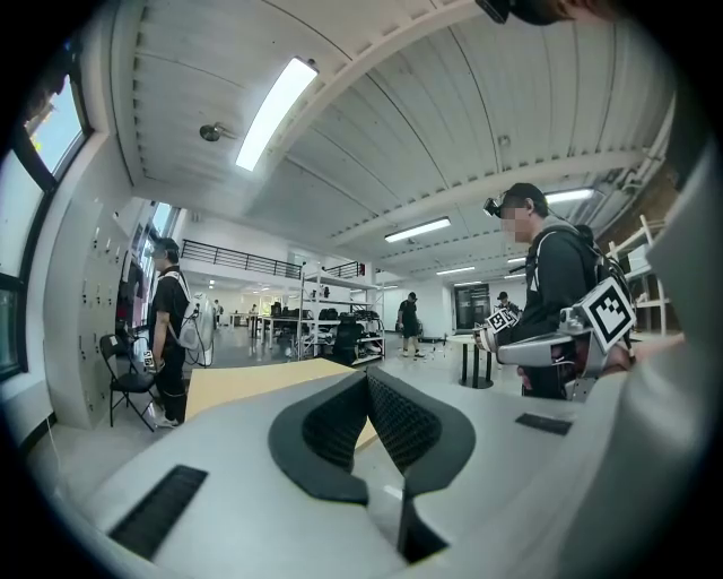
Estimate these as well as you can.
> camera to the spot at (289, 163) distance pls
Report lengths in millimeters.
Looks like 1621 mm.
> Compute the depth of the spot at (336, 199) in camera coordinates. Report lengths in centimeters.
Approximately 235.4 cm.
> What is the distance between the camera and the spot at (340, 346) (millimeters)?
Roughly 2727 mm from the viewpoint.
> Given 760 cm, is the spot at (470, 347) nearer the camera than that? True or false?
True
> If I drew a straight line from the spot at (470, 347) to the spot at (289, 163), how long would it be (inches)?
Roughly 232.6 in.
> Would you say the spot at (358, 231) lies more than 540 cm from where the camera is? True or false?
False
